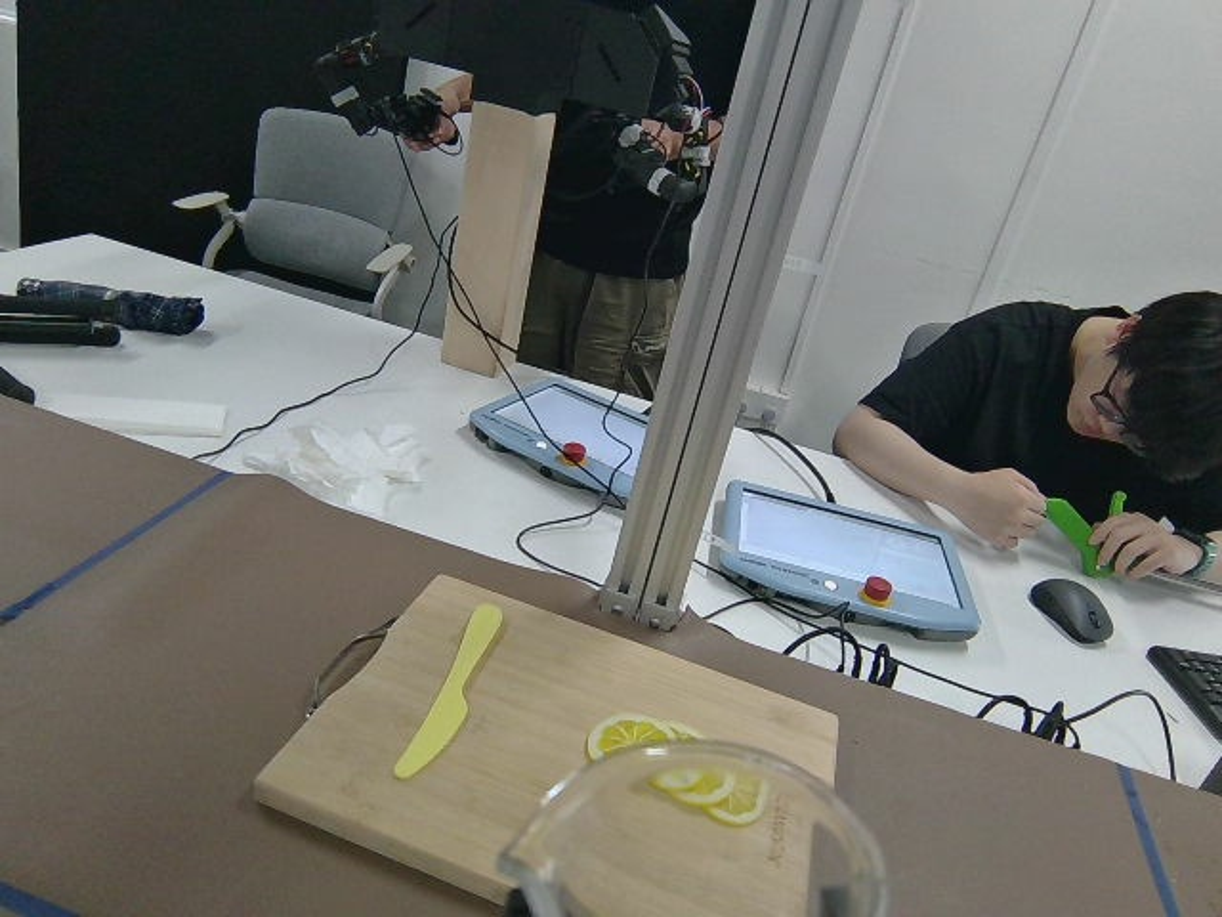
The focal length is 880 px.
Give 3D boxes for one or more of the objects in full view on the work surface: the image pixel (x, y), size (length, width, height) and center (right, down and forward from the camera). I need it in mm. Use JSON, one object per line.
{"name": "wooden cutting board", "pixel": [537, 698], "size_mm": [319, 230, 20], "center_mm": [-21, 197, 576]}

